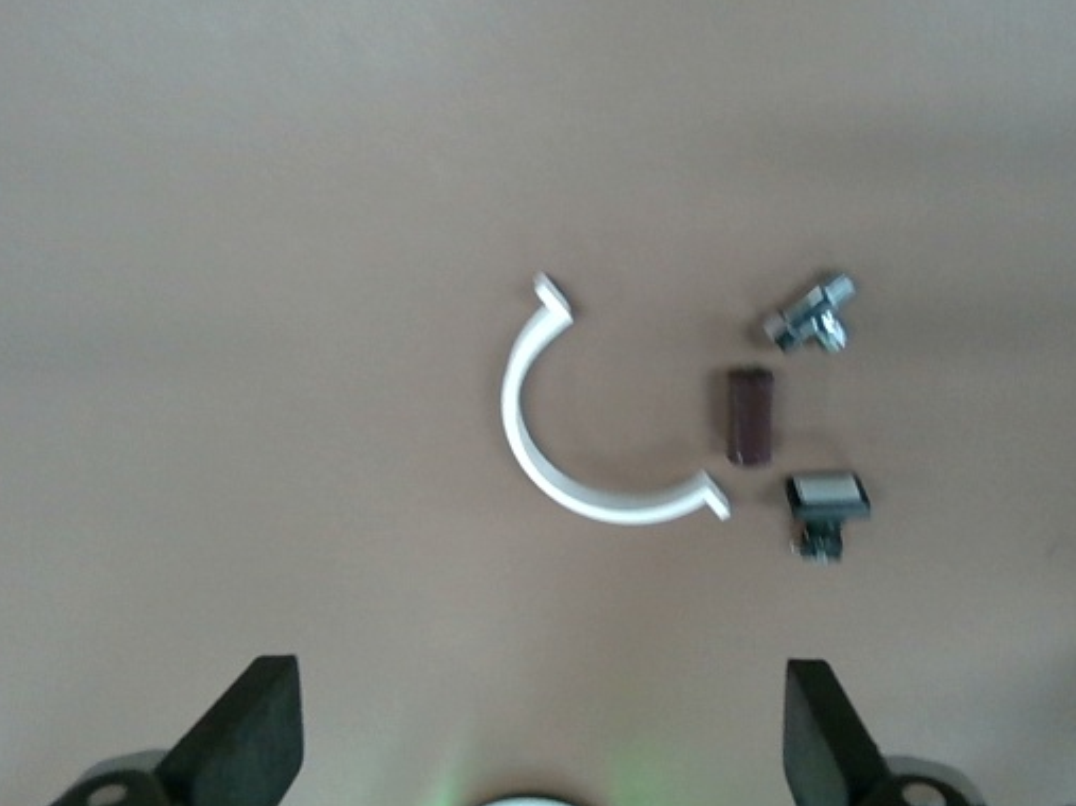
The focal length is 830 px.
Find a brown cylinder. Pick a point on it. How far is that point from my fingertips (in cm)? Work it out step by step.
Where the fingertips would meet: pixel (542, 706), depth: about 16.4 cm
Brown cylinder: pixel (750, 384), depth: about 52.1 cm
Forward = object depth - fingertip depth = 52.1 - 16.4 = 35.7 cm
Right of the fingertips: about 10.9 cm
Down from the fingertips: about -6.9 cm
Straight-line distance = sqrt(forward^2 + right^2 + down^2) = sqrt(35.7^2 + 10.9^2 + (-6.9)^2) = 38.0 cm
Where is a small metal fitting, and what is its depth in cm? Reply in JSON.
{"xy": [807, 321], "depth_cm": 50.6}
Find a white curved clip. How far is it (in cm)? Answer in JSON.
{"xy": [614, 507], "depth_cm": 56.3}
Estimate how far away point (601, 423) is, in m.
0.552
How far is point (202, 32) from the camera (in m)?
0.465
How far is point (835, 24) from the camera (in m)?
0.459
